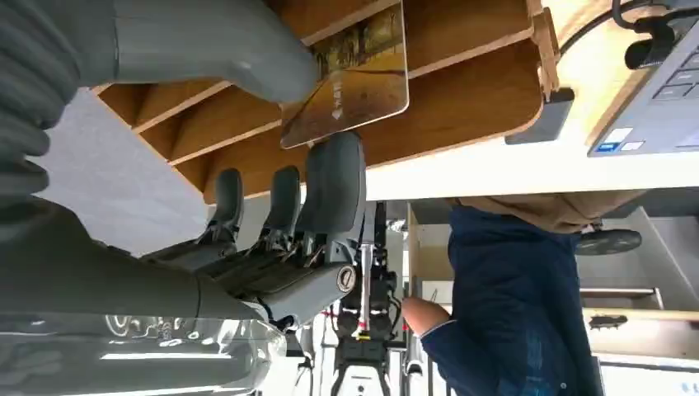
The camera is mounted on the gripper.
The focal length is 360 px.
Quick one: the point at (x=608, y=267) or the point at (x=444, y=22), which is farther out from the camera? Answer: It would be the point at (x=608, y=267).
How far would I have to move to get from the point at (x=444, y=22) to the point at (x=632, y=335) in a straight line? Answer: Just about 2.85 metres.
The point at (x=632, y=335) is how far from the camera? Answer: Depth: 2.20 metres.
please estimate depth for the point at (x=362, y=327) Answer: Approximately 1.61 metres.
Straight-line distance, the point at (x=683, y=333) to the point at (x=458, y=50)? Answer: About 3.05 metres, straight-line.
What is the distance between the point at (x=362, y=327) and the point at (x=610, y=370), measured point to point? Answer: Around 1.69 metres, point to point.
